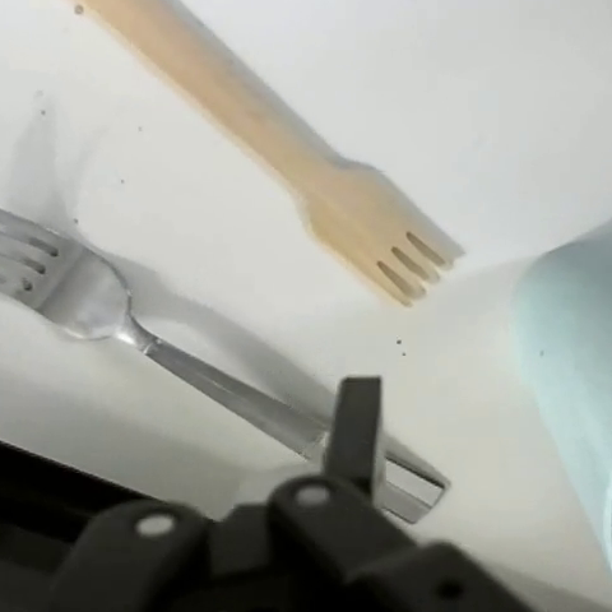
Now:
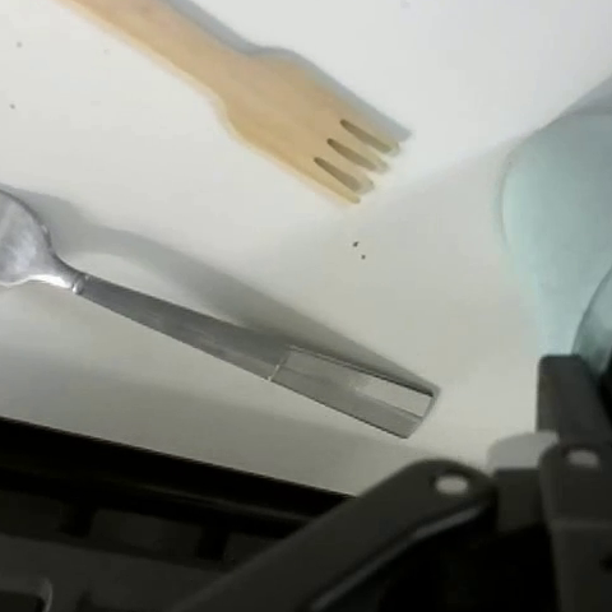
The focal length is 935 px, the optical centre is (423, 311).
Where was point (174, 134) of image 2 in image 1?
[258, 224]
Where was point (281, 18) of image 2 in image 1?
[371, 138]
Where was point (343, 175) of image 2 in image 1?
[400, 280]
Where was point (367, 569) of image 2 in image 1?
on the gripper
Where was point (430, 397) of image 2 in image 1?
[441, 489]
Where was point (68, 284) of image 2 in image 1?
[139, 345]
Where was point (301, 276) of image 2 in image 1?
[346, 363]
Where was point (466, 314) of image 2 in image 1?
[485, 416]
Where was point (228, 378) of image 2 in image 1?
[263, 448]
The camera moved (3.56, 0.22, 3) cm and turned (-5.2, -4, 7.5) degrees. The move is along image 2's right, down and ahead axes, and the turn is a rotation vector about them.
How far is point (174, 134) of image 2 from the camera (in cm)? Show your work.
Same point in image 1: (258, 224)
Lens distortion: small
Corrected for the turn = (258, 224) rotated by (5.2, 4, -7.5) degrees = (307, 157)
Parallax in x = 307 − 174 = 133 px
Pixels from centre = 307 − 423 = -116 px
Depth = (focal length × move right − pixels from centre × move ahead) ÷ parallax = (935 × 3.56 − (-116) × 3) ÷ 133 = (3328.6 − (-348)) ÷ 133 = 3676.6 ÷ 133 = 27.6 cm
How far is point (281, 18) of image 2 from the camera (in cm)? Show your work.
Same point in image 1: (371, 138)
Lens distortion: small
Corrected for the turn = (371, 138) rotated by (5.2, 4, -7.5) degrees = (408, 53)
Parallax in x = 408 − 281 = 127 px
Pixels from centre = 408 − 423 = -15 px
Depth = (focal length × move right − pixels from centre × move ahead) ÷ parallax = (935 × 3.56 − (-15) × 3) ÷ 127 = (3328.6 − (-45)) ÷ 127 = 3373.6 ÷ 127 = 26.6 cm
